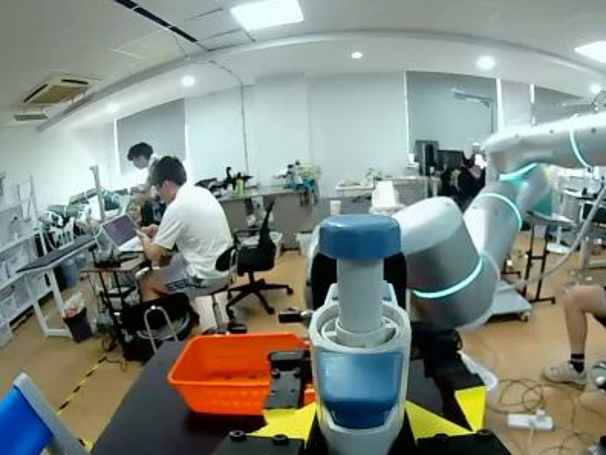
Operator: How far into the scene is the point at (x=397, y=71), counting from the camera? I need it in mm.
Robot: Approx. 4769 millimetres
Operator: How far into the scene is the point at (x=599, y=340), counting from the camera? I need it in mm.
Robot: Approx. 1469 millimetres
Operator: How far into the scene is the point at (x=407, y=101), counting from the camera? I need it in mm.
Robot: Approx. 4926 millimetres
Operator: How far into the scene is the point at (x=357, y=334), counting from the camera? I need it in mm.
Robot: Approx. 75 millimetres
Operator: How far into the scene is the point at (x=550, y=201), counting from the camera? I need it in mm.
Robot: Approx. 1911 millimetres
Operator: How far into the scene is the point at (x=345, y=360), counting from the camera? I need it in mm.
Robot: Approx. 72 millimetres
